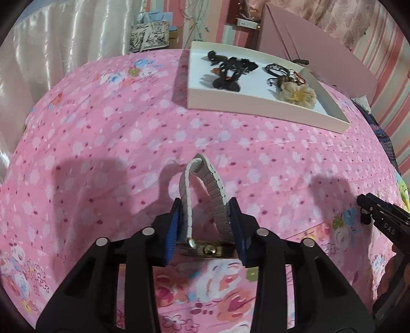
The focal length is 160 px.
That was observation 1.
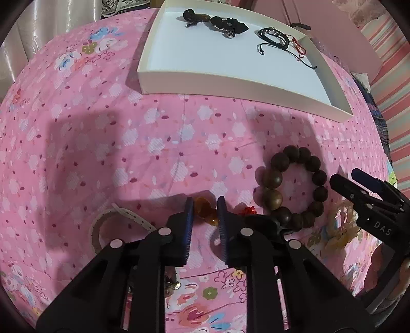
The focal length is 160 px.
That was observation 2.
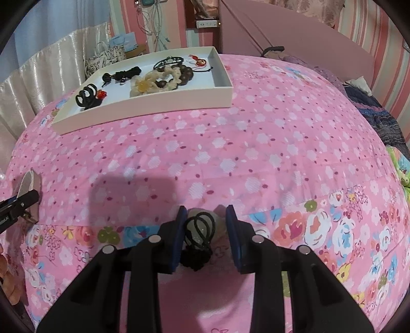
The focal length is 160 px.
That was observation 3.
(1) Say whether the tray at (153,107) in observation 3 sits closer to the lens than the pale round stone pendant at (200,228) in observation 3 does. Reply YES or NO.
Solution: NO
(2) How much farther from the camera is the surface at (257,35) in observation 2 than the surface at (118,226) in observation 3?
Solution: 9.3 centimeters
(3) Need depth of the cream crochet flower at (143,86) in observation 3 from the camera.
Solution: 21.3 centimeters
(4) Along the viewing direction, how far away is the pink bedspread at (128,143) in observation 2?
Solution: 13.0 centimeters
